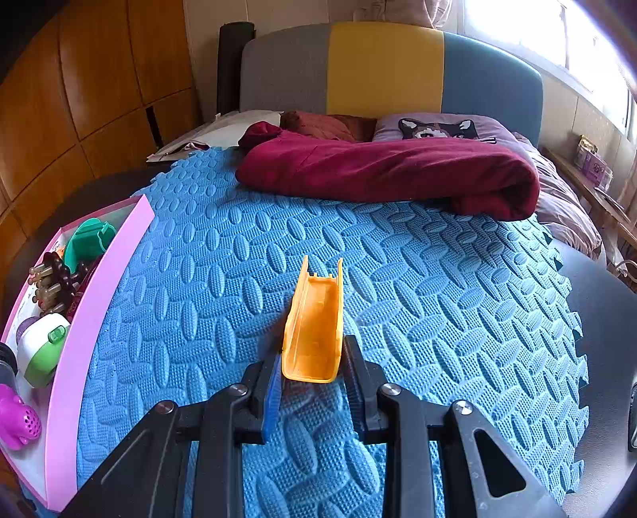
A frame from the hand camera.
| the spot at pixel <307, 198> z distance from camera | 225 millimetres |
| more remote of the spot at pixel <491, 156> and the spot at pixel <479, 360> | the spot at pixel <491, 156> |
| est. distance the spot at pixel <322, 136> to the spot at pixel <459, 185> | 355 millimetres |
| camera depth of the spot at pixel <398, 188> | 198 millimetres |
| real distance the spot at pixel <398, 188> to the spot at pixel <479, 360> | 155 millimetres |
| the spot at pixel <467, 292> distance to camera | 148 millimetres |
